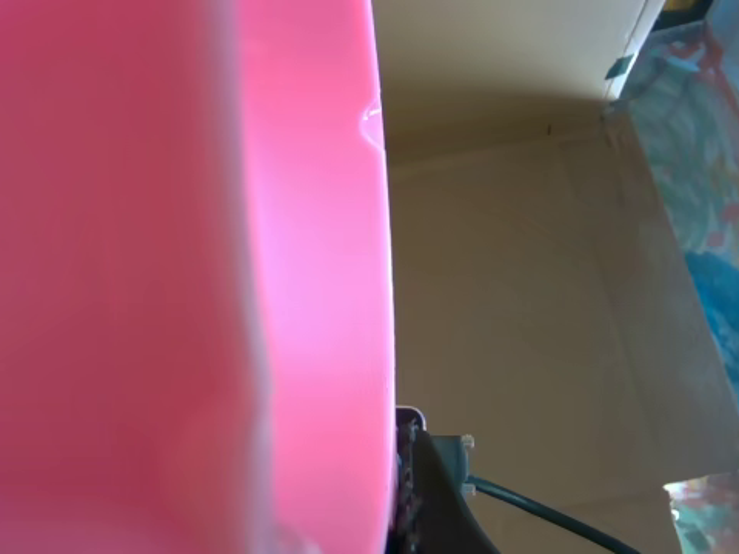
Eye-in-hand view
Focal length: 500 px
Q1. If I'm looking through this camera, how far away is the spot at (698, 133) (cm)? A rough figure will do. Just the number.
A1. 238

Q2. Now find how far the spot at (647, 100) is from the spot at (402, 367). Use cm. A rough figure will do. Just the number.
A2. 243

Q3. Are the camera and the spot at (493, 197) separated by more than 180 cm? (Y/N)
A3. N

